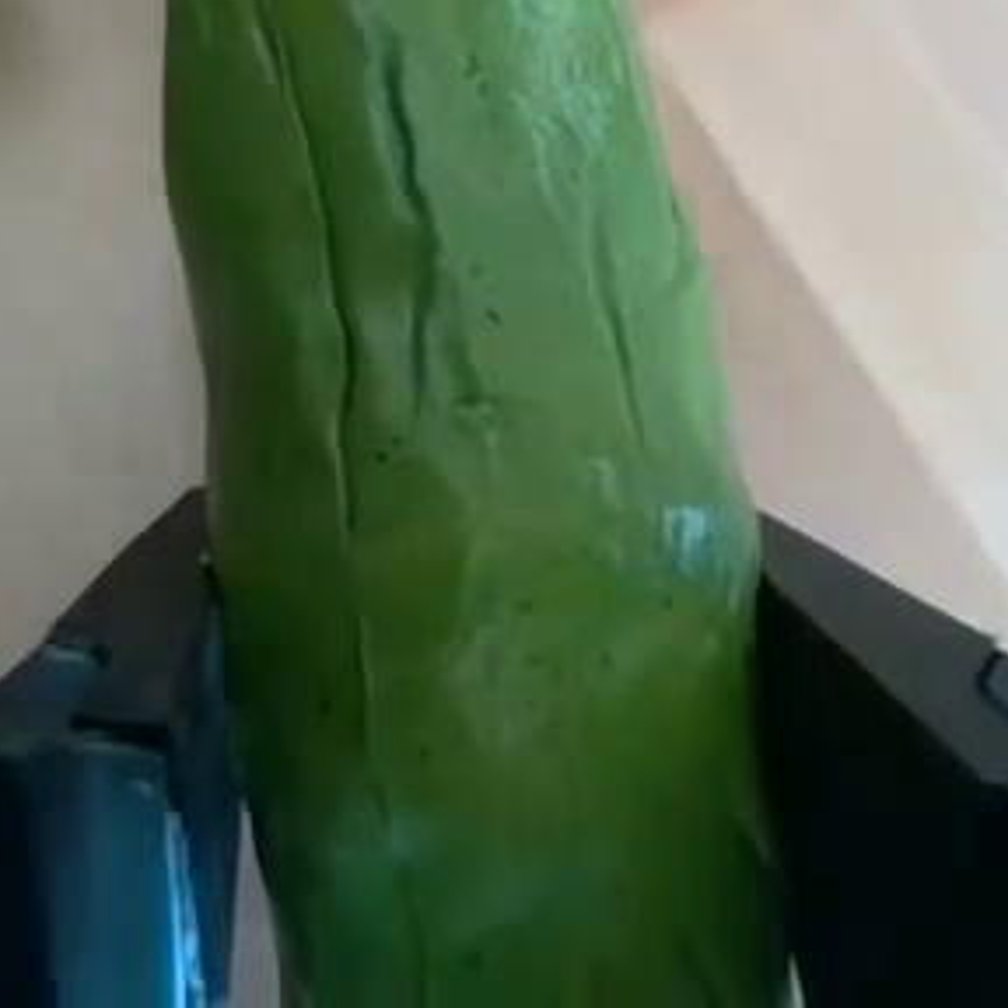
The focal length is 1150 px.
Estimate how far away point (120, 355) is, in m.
0.131
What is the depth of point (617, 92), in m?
0.084
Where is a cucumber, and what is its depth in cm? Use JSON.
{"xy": [481, 505], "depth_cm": 7.6}
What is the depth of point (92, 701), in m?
0.068
